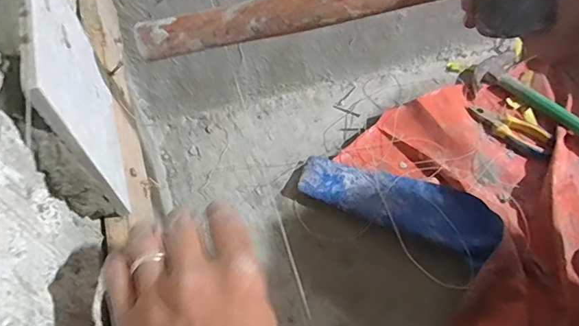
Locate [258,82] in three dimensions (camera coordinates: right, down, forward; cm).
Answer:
(-5.5, -14.4, 85.1)

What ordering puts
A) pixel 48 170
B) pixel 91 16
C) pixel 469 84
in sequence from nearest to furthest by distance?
pixel 48 170 < pixel 91 16 < pixel 469 84

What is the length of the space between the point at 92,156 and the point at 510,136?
2.430 ft

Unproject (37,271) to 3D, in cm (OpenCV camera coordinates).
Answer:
(-13.6, 5.9, 25.3)

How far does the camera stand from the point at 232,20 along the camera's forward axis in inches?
14.79

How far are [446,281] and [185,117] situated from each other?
530 mm

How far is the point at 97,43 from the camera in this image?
466 mm

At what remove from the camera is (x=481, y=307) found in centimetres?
66.2

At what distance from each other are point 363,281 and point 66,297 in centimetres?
51.8

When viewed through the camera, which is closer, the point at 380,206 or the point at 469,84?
the point at 380,206

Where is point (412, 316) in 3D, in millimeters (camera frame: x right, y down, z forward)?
(180, 224, 680)

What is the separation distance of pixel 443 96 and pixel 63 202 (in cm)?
72.2

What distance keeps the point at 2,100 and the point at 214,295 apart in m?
0.159

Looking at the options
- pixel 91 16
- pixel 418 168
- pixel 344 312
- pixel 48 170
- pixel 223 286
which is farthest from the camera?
pixel 418 168

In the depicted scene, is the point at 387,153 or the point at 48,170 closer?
the point at 48,170

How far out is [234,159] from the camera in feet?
2.785

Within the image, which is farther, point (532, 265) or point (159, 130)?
point (159, 130)

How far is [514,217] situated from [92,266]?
2.114ft

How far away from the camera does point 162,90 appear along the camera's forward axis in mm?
801

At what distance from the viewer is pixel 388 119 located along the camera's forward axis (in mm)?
858

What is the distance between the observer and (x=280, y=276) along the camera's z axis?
72.5 centimetres

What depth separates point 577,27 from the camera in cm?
35.6

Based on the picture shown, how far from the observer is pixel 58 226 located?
29.2 cm
